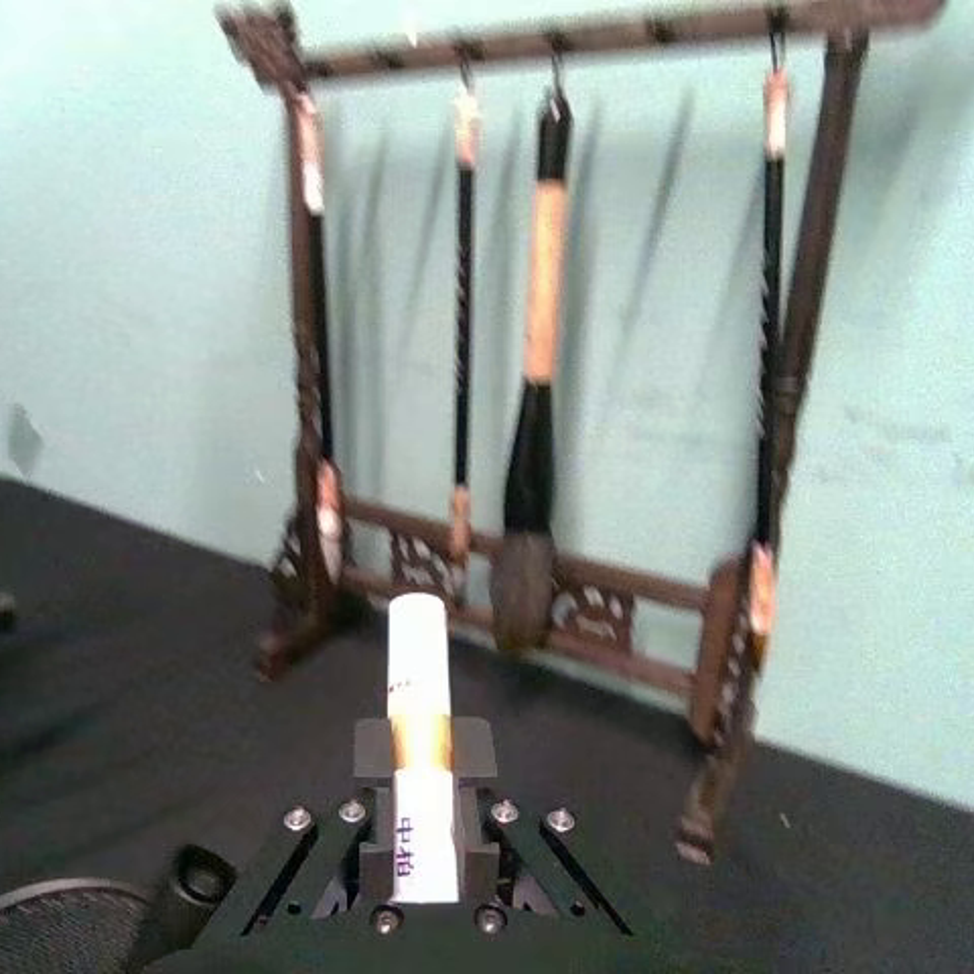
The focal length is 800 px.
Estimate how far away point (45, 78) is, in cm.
60.4
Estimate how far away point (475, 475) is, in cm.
47.9
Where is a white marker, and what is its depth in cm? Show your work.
Pixel: (419, 705)
Edges: (395, 748), (452, 747)
Apparent size = sqrt((452 - 395)^2 + (748 - 747)^2) = 57 px
Real size: about 1.1 cm
Depth = focal length * real size / apparent size = 800 * 1.1 / 57 = 15.4 cm
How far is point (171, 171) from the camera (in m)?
0.558
